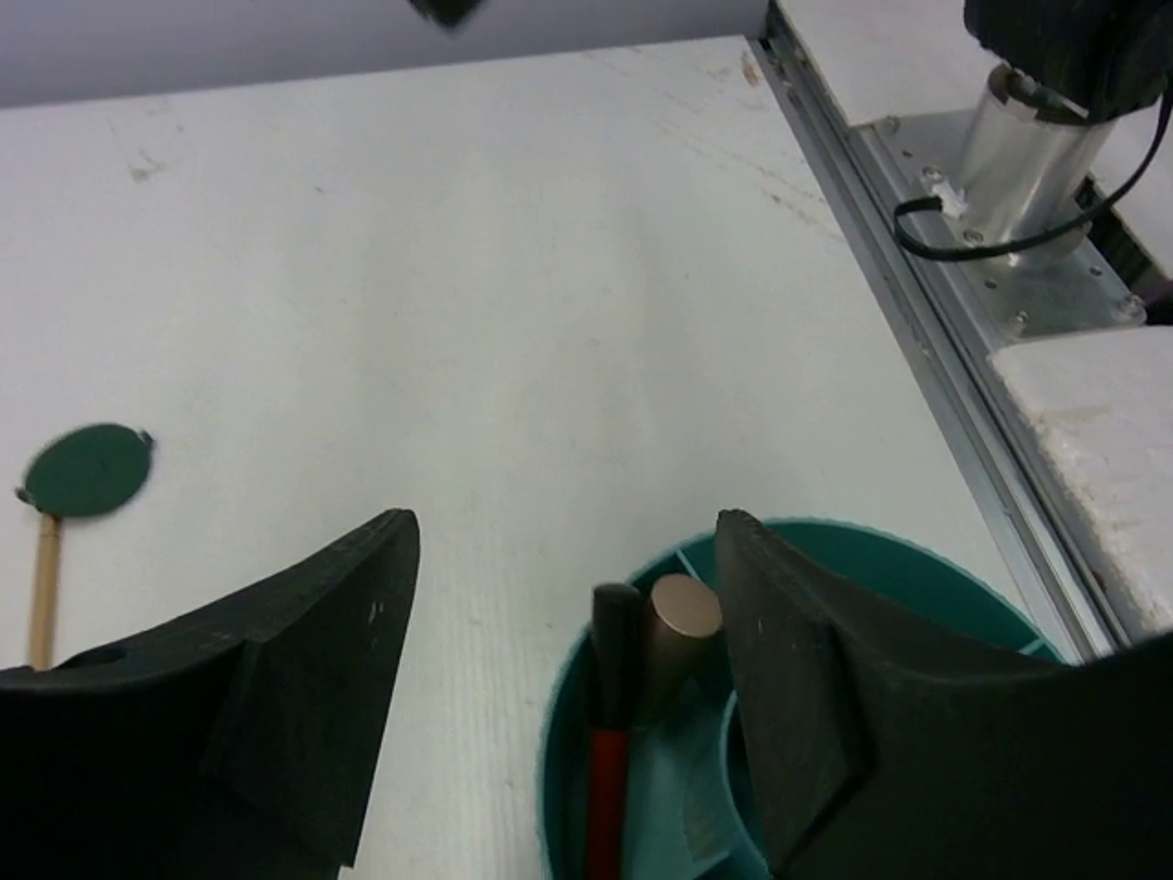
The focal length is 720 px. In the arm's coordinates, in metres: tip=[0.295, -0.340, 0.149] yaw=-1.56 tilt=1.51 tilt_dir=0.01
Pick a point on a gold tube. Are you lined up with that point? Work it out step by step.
Gold tube: pixel (679, 627)
Going straight down, the gripper lands at: (581, 635)
Offset right in the image ≈ 0.026 m
Offset up in the image ≈ -0.003 m
Image right, in the arm's axes = (cos(yaw), sin(yaw)) = (cos(-1.56), sin(-1.56)) = (0.011, -1.000)
Image up, in the arm's axes = (-sin(yaw), cos(yaw)) = (1.000, 0.011)
Move = offset right · image right + offset up · image up = 0.026 · (0.011, -1.000) + (-0.003) · (1.000, 0.011) = (-0.003, -0.026) m
Target = tip + move = (0.295, -0.340) + (-0.003, -0.026) = (0.292, -0.366) m
Distance to move = √((-0.003)² + (-0.026)²) = 0.026 m
Lined up (within 0.02 m)? 0.026 ≥ 0.02, so no
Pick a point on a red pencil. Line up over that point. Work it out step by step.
Red pencil: pixel (609, 761)
Going straight down, the gripper lands at: (581, 635)
Offset right in the image ≈ 0.007 m
Offset up in the image ≈ -0.029 m
Image right, in the arm's axes = (cos(yaw), sin(yaw)) = (cos(-1.56), sin(-1.56)) = (0.011, -1.000)
Image up, in the arm's axes = (-sin(yaw), cos(yaw)) = (1.000, 0.011)
Move = offset right · image right + offset up · image up = 0.007 · (0.011, -1.000) + (-0.029) · (1.000, 0.011) = (-0.029, -0.007) m
Target = tip + move = (0.295, -0.340) + (-0.029, -0.007) = (0.266, -0.347) m
Distance to move = √((-0.029)² + (-0.007)²) = 0.030 m
Lined up already (within 0.02 m)? 0.030 ≥ 0.02, so no
